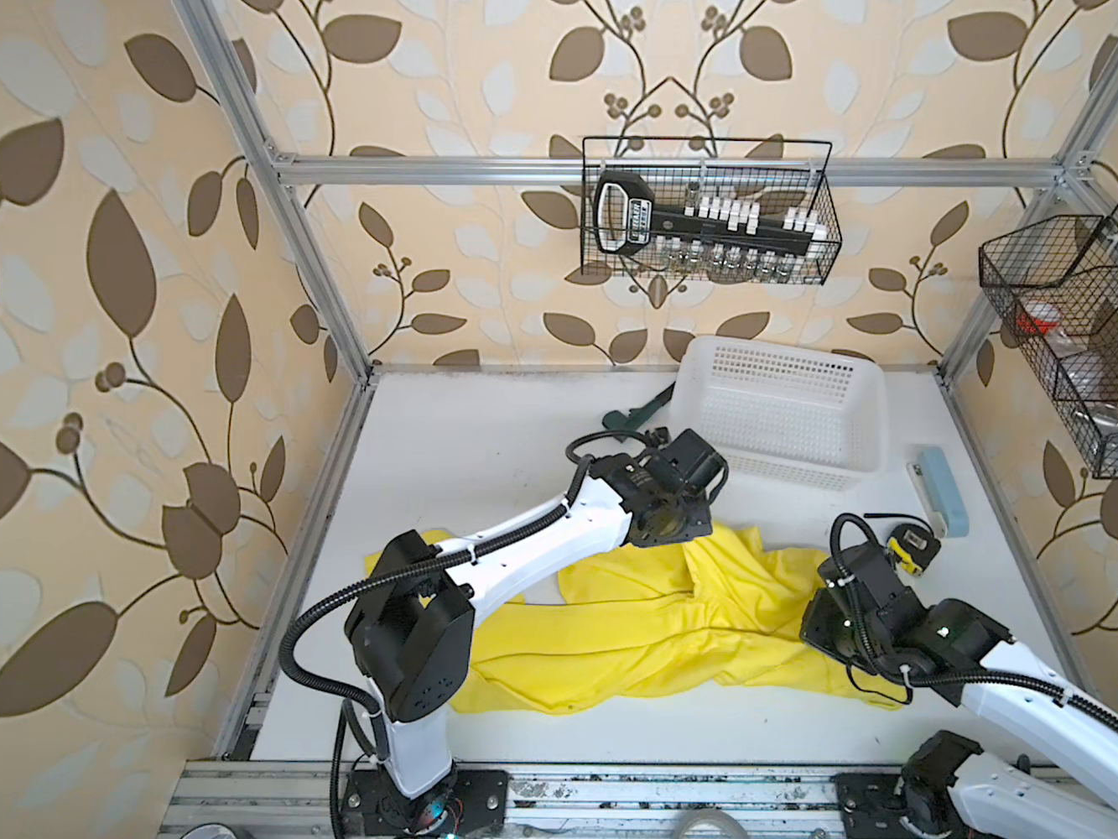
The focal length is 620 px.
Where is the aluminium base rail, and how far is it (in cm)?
(291, 824), 75.0 cm
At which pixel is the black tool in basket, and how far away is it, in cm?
(627, 214), 86.2 cm
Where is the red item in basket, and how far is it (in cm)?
(1034, 319), 82.6 cm
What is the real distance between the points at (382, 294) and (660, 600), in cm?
73.8
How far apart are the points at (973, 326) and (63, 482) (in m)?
1.36
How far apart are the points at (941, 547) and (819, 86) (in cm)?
70.7
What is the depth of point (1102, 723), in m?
0.47
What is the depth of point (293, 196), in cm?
97.7
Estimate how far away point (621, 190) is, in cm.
83.5
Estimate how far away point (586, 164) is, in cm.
91.3
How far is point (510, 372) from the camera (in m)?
1.24
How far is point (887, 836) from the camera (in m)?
0.73
